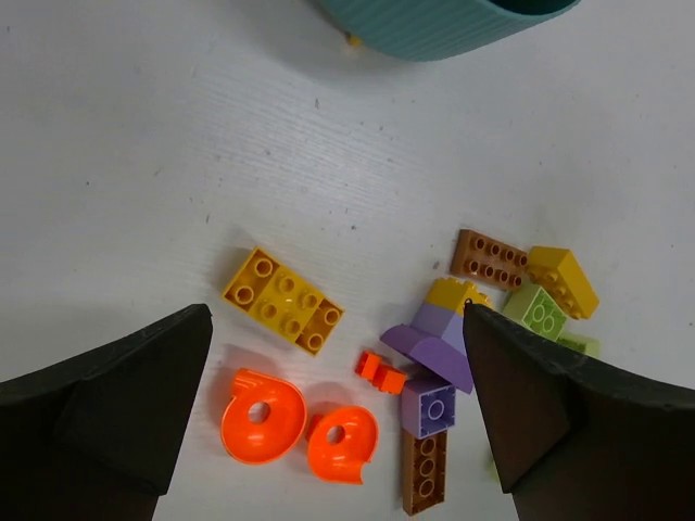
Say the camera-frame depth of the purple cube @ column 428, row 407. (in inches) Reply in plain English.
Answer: The purple cube @ column 428, row 407 sits 10.9 in from the camera.
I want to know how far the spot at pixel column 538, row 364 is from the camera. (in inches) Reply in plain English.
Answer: Measured from the camera, the spot at pixel column 538, row 364 is 3.6 in away.
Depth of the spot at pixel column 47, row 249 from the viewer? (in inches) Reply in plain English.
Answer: From where the picture was taken, the spot at pixel column 47, row 249 is about 7.2 in away.
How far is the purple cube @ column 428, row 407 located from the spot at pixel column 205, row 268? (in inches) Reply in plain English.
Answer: The Euclidean distance from the purple cube @ column 428, row 407 to the spot at pixel column 205, row 268 measures 6.5 in.
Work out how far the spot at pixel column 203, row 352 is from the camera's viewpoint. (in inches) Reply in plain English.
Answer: From where the picture was taken, the spot at pixel column 203, row 352 is about 5.7 in away.
